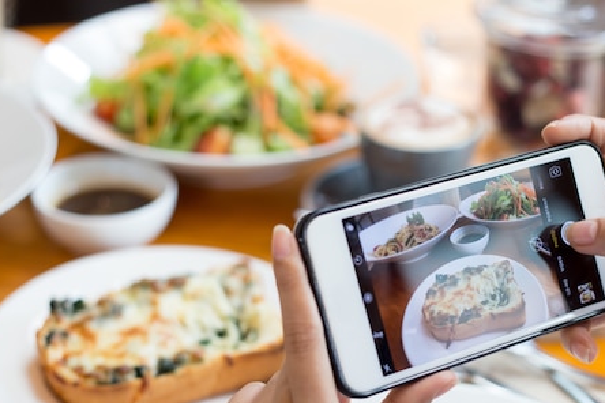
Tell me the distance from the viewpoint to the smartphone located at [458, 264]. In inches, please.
Roughly 27.6 in.
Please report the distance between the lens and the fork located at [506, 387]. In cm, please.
Roughly 81.9 cm.
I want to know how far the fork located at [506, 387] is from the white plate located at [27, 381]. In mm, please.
Roughly 276 mm.
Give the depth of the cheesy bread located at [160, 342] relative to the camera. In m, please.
Roughly 0.804 m.
